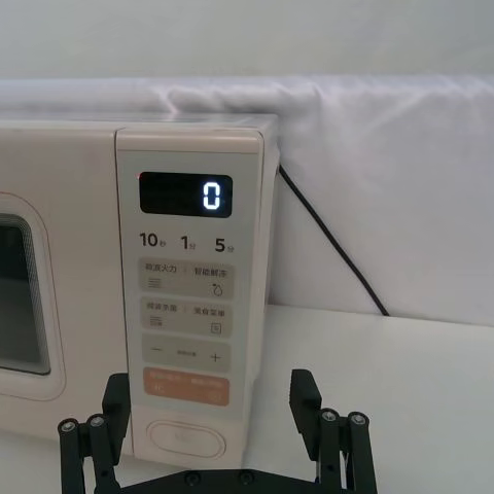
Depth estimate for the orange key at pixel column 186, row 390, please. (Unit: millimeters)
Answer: about 269 mm
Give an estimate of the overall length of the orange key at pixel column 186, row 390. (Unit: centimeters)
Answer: about 5.8 cm
